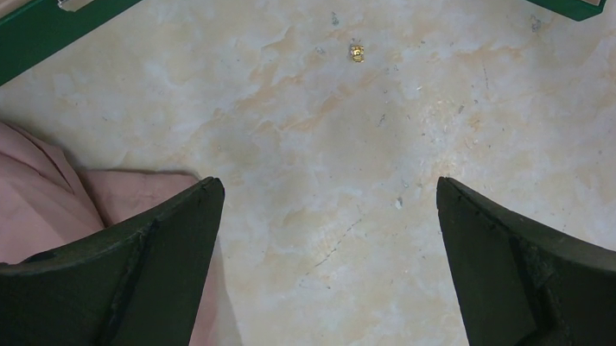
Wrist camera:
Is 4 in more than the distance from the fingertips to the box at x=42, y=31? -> No.
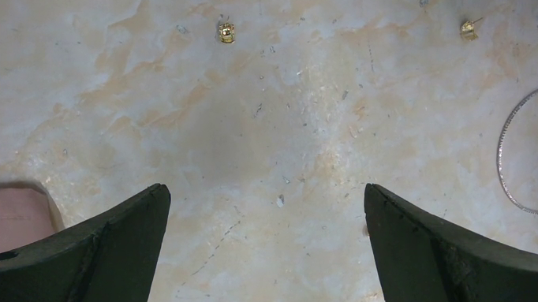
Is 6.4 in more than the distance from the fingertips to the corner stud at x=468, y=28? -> No.
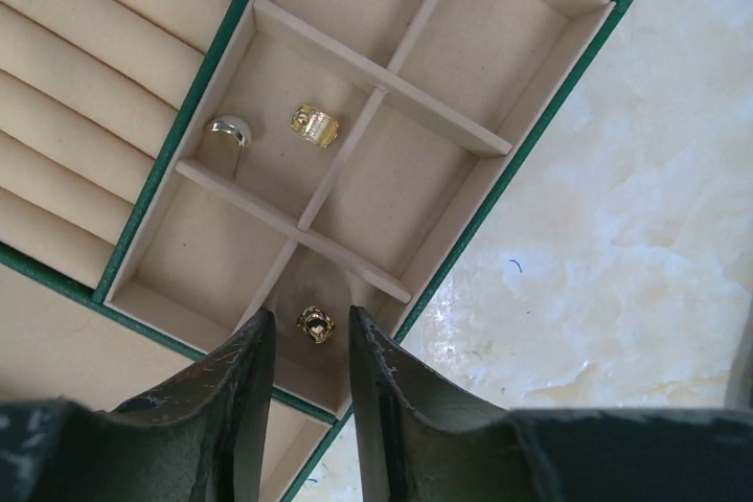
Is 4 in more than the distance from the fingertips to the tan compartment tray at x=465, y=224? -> Yes.
